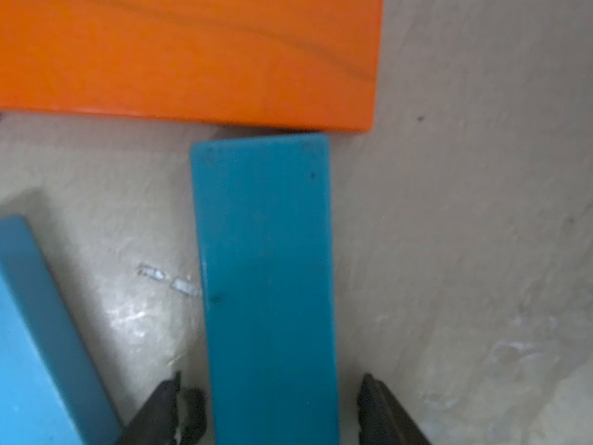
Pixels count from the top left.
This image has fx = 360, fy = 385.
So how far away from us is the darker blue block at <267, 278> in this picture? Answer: 7.7 centimeters
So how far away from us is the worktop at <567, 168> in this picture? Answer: 9.6 centimeters
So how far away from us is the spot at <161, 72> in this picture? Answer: 7.2 centimeters
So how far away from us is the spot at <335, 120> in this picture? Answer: 7.6 centimeters
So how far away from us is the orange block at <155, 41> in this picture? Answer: 7.1 centimeters
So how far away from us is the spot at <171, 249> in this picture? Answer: 9.3 centimeters
